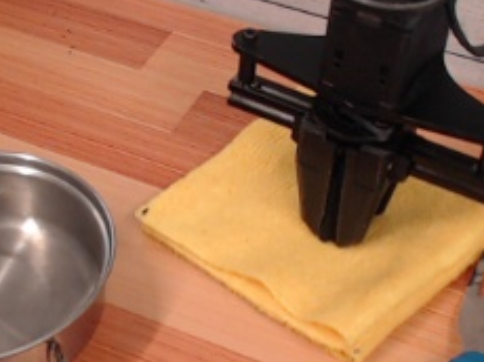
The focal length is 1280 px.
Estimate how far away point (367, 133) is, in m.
0.44
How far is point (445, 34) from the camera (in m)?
0.44
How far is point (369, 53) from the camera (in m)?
0.41
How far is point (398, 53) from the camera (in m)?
0.41
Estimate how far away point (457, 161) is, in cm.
43.4
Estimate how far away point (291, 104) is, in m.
0.45
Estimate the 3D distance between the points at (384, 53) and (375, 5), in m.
0.02
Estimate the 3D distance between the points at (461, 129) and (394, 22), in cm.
4.5
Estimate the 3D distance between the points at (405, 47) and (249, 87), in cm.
7.1
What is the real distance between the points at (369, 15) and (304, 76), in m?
0.04
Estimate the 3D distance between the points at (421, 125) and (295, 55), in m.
0.05
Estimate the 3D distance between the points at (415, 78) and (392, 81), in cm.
1.8
